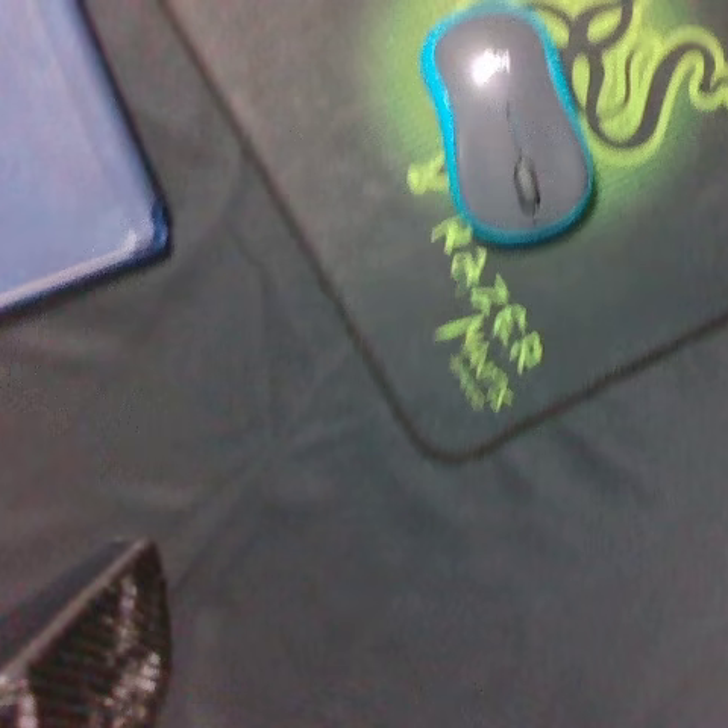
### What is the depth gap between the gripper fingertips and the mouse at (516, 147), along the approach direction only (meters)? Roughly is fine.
I'd say 0.27 meters.

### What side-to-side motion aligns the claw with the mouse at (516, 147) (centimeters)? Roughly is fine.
Maybe 1 centimeter right.

